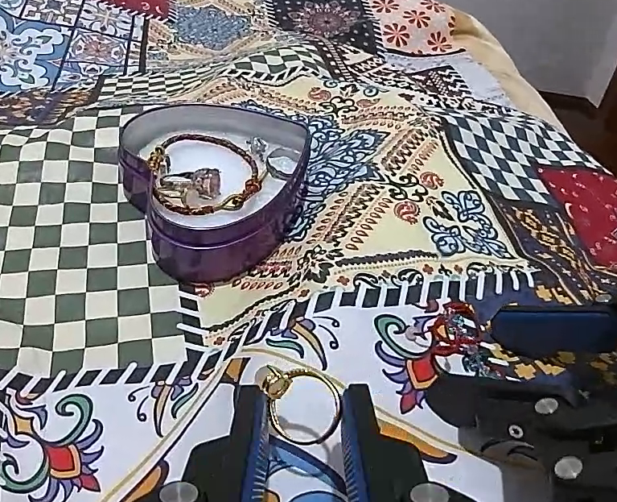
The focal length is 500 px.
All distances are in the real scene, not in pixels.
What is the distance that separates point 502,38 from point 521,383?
192.6 cm

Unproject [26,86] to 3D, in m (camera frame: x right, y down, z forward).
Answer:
(-0.261, -0.156, 0.390)

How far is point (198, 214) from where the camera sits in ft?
0.746

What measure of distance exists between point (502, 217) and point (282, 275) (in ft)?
0.439

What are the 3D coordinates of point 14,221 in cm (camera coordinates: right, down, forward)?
(-15.3, -1.7, 22.6)

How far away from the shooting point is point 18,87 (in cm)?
38.3

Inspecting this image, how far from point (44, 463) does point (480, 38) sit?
0.763 meters

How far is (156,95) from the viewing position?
366mm

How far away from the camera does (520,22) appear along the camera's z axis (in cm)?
167.1

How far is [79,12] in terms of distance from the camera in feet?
1.574

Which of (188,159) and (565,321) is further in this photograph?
(188,159)

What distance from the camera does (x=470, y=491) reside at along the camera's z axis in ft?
0.434

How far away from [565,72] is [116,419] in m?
2.299

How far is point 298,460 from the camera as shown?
0.138 m

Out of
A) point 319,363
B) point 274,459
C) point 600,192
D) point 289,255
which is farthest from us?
point 600,192

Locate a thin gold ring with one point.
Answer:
(301, 415)

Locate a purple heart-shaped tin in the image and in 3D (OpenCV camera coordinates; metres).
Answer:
[218, 184], at (-0.043, -0.033, 0.236)

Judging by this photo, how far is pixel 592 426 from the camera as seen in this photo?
101 mm

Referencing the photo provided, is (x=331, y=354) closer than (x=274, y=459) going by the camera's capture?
No
